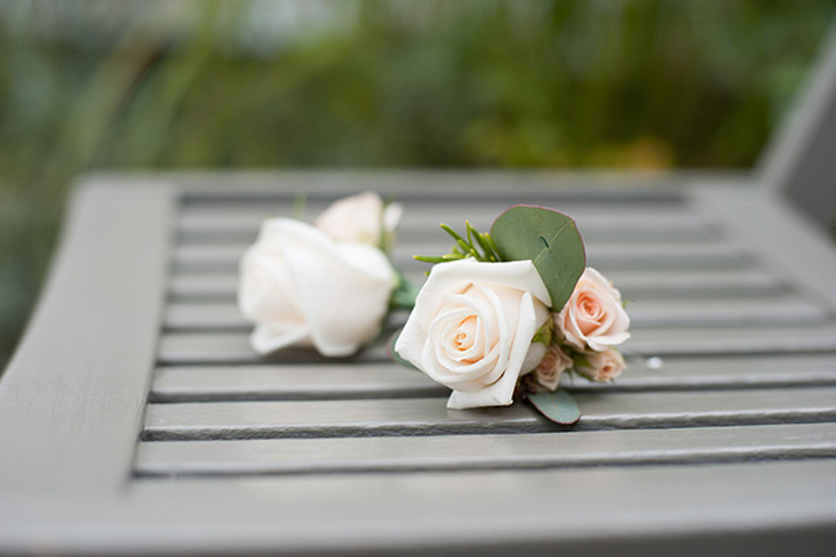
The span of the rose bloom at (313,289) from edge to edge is 60 millimeters.
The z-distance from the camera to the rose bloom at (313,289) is 503 millimeters.
